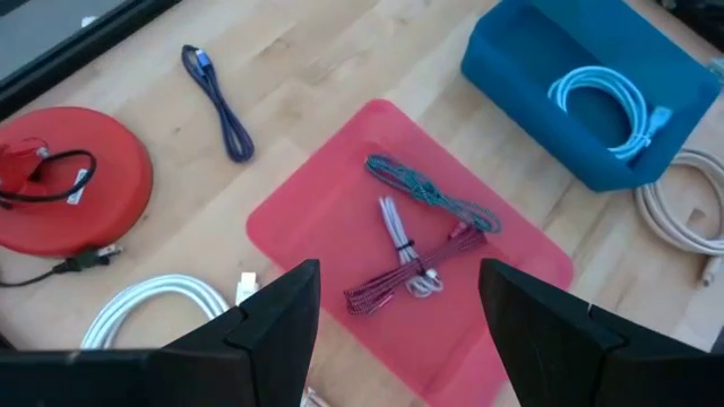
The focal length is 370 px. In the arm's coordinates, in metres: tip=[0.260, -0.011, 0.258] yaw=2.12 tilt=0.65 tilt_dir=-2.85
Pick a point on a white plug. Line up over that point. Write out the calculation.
White plug: at (244, 284)
Going straight down, the gripper lands at: (323, 298)
Error right in the image ≈ -0.076 m
Error up in the image ≈ 0.011 m
Image right, in the arm's axes = (cos(yaw), sin(yaw)) = (cos(2.12), sin(2.12)) = (-0.522, 0.853)
Image up, in the arm's axes = (-sin(yaw), cos(yaw)) = (-0.853, -0.522)
Move = error right * image right + error up * image up = -0.076 * (-0.522, 0.853) + 0.011 * (-0.853, -0.522) = (0.030, -0.071) m
New position = tip + move = (0.260, -0.011) + (0.030, -0.071) = (0.290, -0.082) m
Length of the move = sqrt(0.030^2 + (-0.071)^2) = 0.077 m
Lined up already (within 0.02 m)? 0.077 >= 0.02, so no
